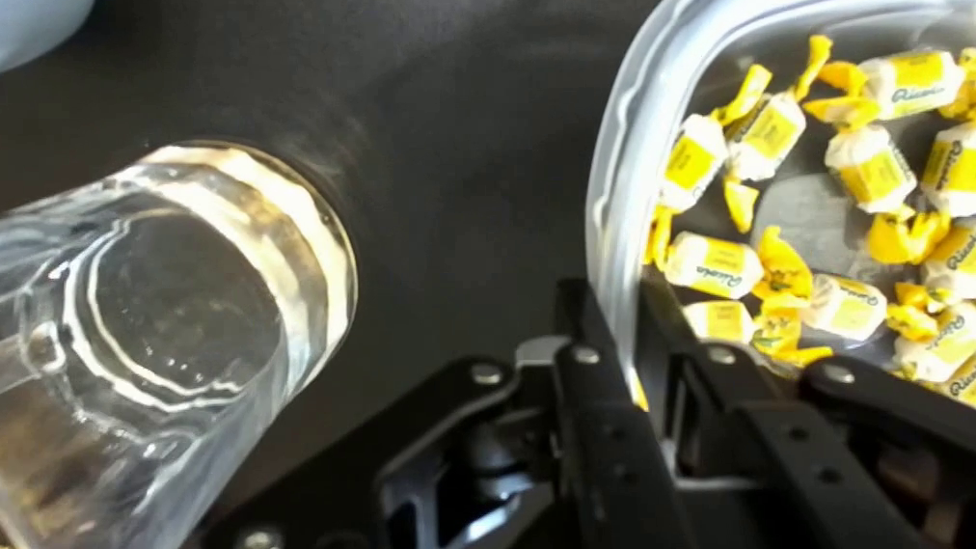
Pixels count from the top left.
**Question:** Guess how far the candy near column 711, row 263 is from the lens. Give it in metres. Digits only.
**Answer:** 0.207

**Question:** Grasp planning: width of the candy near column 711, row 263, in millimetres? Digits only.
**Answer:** 16

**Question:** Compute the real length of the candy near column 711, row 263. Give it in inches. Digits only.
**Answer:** 1.1

